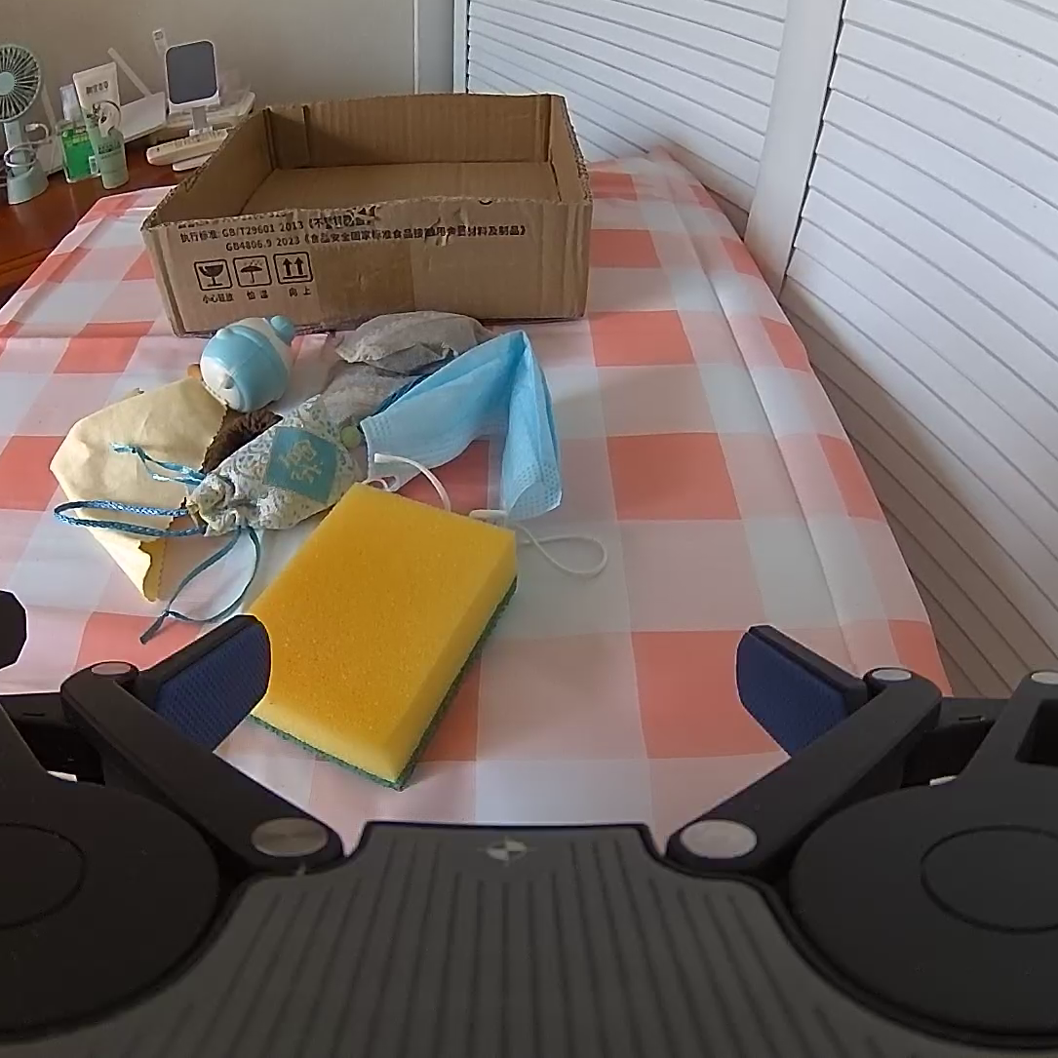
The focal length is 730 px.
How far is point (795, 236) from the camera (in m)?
0.478
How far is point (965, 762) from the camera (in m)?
0.083
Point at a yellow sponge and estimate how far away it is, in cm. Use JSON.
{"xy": [392, 593], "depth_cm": 23.8}
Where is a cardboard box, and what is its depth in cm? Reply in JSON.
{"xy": [333, 215], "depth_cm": 35.5}
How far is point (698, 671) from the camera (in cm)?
24.8
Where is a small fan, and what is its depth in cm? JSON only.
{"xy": [7, 78], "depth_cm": 64.5}
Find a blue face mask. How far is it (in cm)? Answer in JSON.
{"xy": [489, 391], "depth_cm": 30.1}
